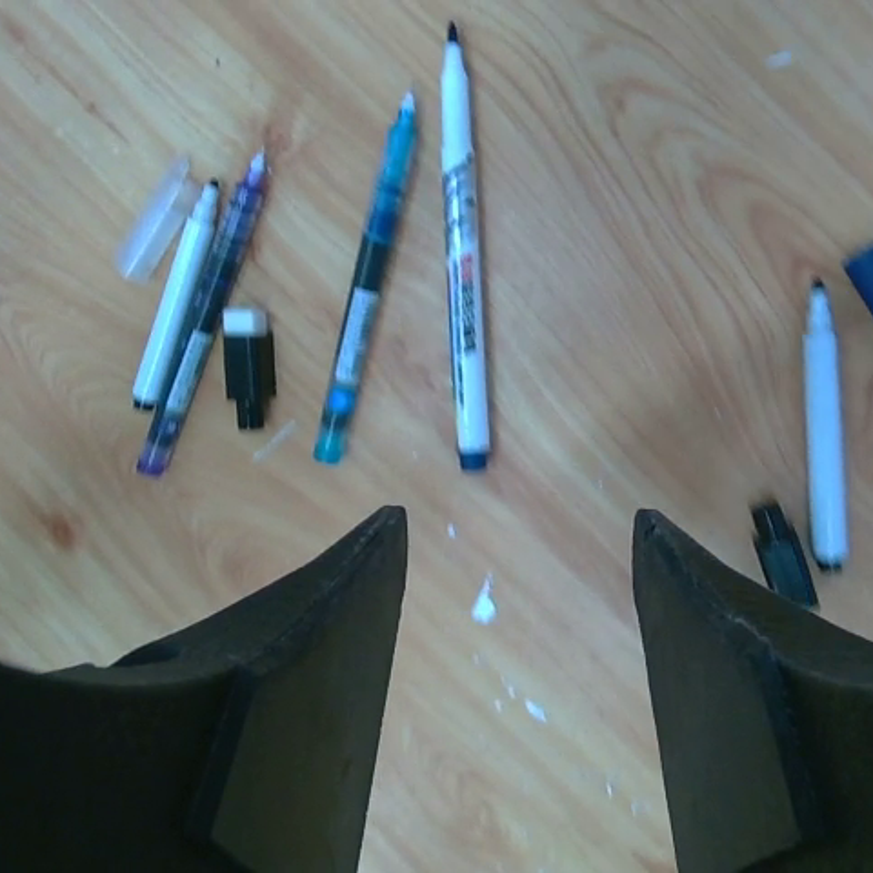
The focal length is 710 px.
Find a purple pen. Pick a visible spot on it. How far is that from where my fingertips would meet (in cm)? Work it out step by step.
Where the fingertips would meet: pixel (493, 525), depth: about 14.9 cm
Purple pen: pixel (224, 262), depth: about 23.4 cm
Forward = object depth - fingertip depth = 23.4 - 14.9 = 8.5 cm
Right of the fingertips: about -9.3 cm
Down from the fingertips: about -7.6 cm
Total distance = sqrt(forward^2 + right^2 + down^2) = sqrt(8.5^2 + (-9.3)^2 + (-7.6)^2) = 14.7 cm
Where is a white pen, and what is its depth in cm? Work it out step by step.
Pixel: (155, 364)
Opposite edges: (144, 408), (217, 180)
Size in the image = sqrt((217 - 144)^2 + (408 - 180)^2) = 239 px
Physical size: about 8.3 cm
Distance from the camera = focal length * physical size / size in the image = 710 * 8.3 / 239 = 24.7 cm
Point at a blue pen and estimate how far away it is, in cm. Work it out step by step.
Pixel: (402, 137)
Opposite edges: (326, 463), (410, 94)
Size in the image = sqrt((410 - 326)^2 + (463 - 94)^2) = 378 px
Physical size: about 12.0 cm
Distance from the camera = focal length * physical size / size in the image = 710 * 12.0 / 378 = 22.5 cm
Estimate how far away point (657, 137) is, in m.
0.205
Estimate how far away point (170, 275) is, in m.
0.239
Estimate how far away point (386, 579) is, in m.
0.126
